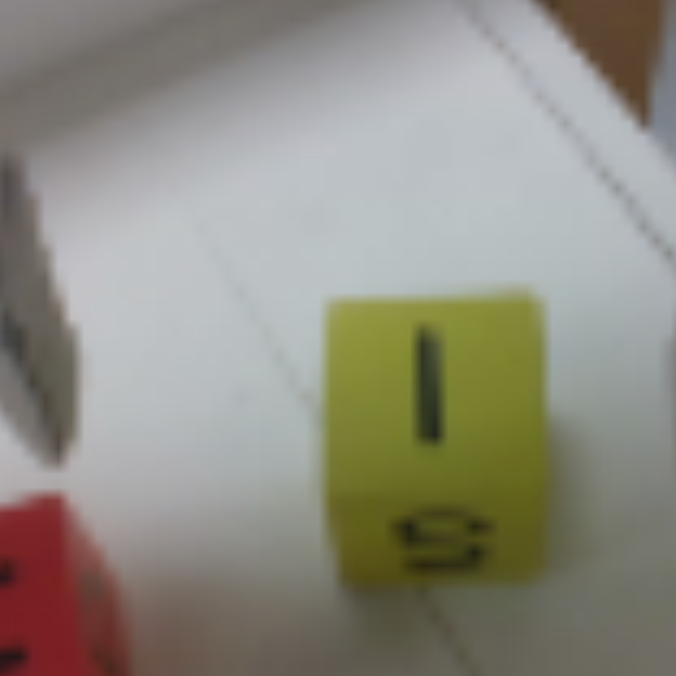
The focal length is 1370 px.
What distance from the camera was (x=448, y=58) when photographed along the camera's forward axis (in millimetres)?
280

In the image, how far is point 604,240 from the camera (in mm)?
254

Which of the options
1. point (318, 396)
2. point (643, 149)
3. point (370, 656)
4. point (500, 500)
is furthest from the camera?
point (643, 149)

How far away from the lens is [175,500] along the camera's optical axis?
235 mm

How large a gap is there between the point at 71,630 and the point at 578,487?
0.290 feet

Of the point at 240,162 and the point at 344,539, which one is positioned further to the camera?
the point at 240,162

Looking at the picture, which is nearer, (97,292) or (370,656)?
(370,656)

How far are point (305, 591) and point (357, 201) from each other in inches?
3.13

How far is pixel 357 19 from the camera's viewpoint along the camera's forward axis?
0.288 meters

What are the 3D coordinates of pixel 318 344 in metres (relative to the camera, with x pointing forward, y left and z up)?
(0.248, 0.004, -0.001)

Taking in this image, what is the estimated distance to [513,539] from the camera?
0.206m

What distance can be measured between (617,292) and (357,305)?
0.062 metres

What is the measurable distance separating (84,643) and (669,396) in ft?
0.357

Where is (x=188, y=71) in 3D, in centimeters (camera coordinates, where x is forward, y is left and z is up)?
(28.5, 3.0, 5.5)

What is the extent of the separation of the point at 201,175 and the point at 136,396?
5.0 centimetres

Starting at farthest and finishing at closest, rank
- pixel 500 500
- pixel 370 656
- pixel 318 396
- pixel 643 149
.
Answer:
pixel 643 149, pixel 318 396, pixel 370 656, pixel 500 500

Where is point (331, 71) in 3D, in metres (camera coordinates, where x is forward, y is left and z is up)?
(0.281, 0.001, 0.054)

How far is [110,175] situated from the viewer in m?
0.273

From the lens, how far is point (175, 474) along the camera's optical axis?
237mm

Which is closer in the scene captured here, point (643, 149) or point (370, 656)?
point (370, 656)

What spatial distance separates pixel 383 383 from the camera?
202 mm

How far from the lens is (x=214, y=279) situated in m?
0.258
